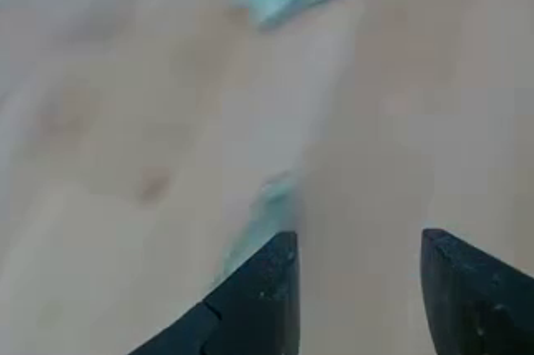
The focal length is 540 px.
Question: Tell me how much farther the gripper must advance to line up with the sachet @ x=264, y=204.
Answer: About 8.4 centimeters.

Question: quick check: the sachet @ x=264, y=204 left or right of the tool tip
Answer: Left.

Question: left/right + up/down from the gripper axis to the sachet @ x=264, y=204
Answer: Left by 2.6 centimeters; down by 3.0 centimeters.

